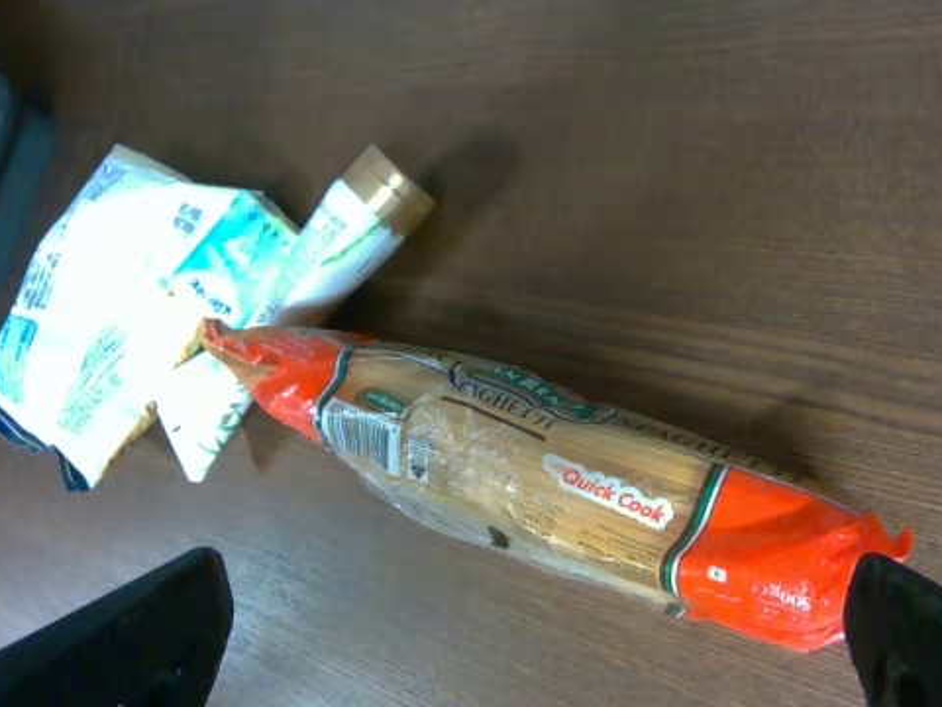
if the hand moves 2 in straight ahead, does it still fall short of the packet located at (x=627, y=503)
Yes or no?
yes
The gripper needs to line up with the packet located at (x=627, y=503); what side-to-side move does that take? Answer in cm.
3.2 cm to the right
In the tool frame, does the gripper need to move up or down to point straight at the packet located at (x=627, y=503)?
down
